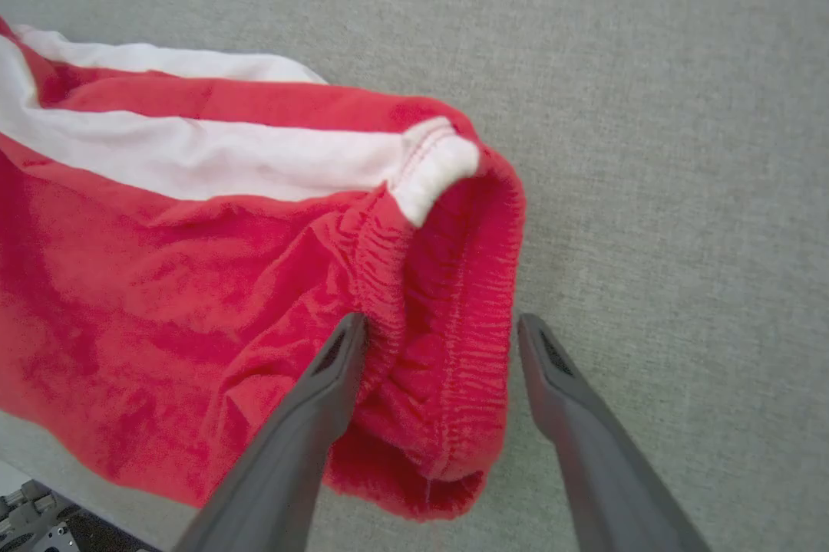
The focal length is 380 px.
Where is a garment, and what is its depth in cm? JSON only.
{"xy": [211, 200], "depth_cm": 13.7}
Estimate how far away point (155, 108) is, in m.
0.148
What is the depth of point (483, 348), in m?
0.112
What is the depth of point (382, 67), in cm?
15.7
